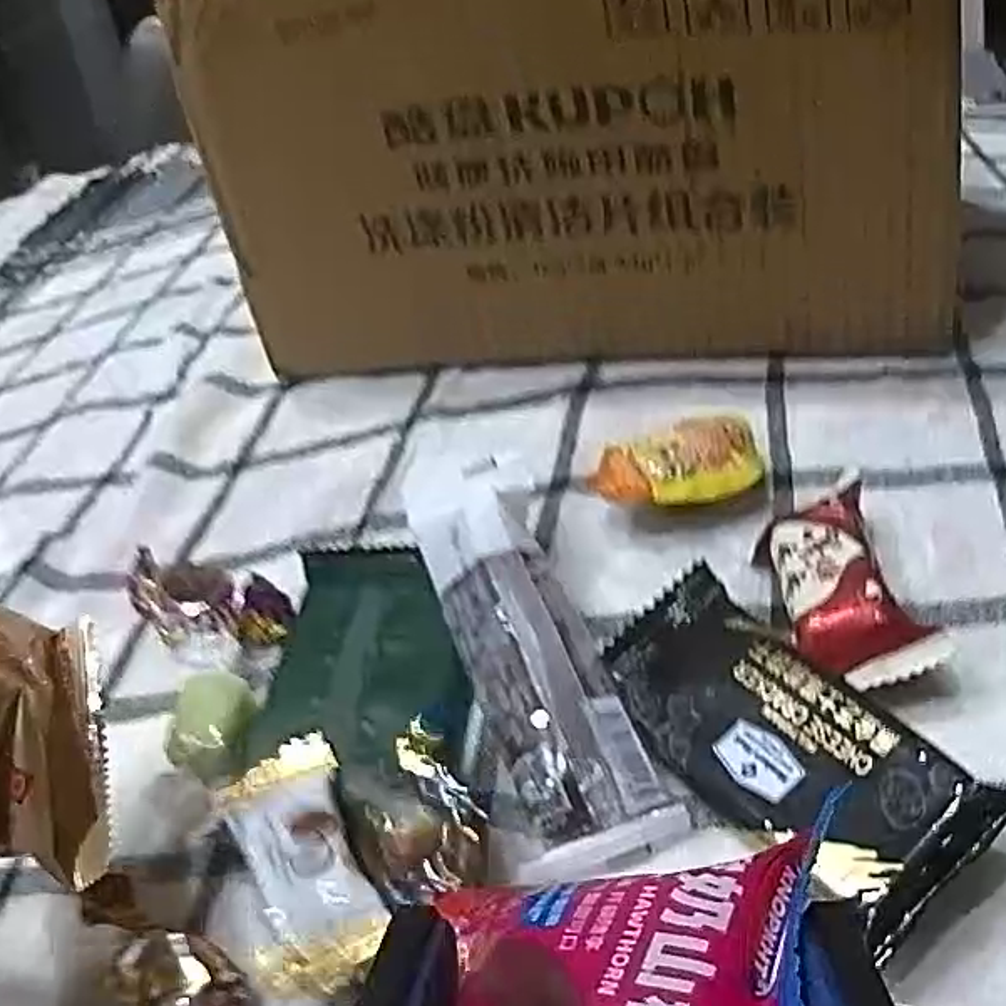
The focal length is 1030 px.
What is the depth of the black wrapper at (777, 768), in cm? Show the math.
Actual size ~ 3.5 cm
Opposite edges: (729, 823), (850, 686)
Size in the image = sqrt((850 - 729)**2 + (823 - 686)**2) = 183 px
Distance from the camera = focal length * actual size / size in the image = 1030 * 3.5 / 183 = 19.7 cm
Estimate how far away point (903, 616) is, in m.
0.208
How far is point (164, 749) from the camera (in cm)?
22.2
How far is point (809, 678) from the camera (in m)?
0.197
